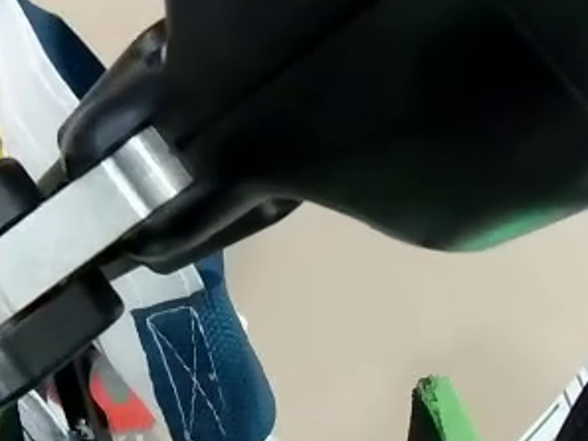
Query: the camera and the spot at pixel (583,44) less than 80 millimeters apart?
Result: Yes
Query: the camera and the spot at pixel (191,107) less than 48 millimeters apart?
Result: No
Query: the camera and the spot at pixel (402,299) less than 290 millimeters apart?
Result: No
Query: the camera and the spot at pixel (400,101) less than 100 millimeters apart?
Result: Yes
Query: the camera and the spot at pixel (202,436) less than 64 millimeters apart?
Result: No
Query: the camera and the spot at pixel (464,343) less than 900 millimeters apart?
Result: Yes
